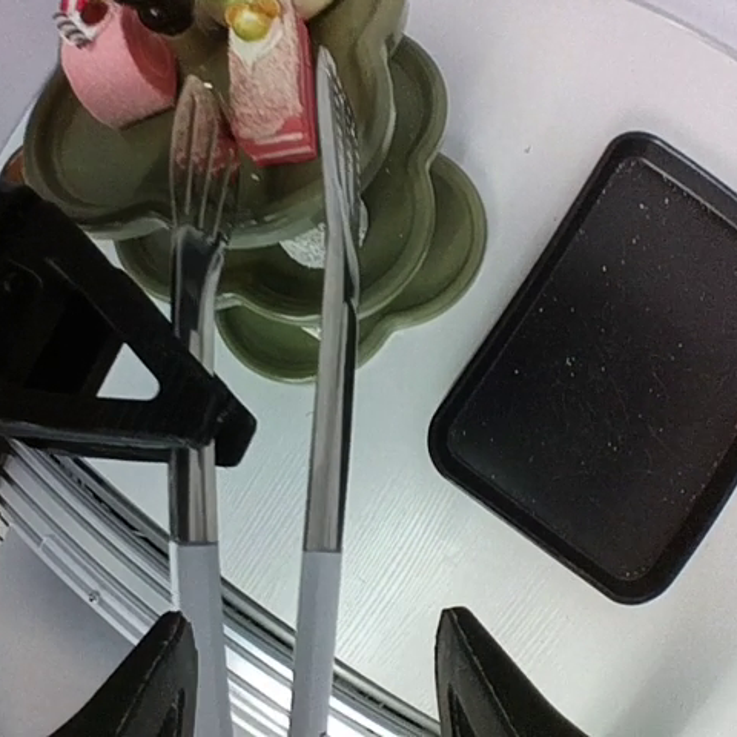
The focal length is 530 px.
The red-and-white slice doesn't move. Which way, right or left, does the pink cake need to travel in the image to reach it?
1) left 2) right
2) right
Is the gripper's fingertip position short of the red-and-white slice after moving 9 centimetres forward?
1) Yes 2) No
1) Yes
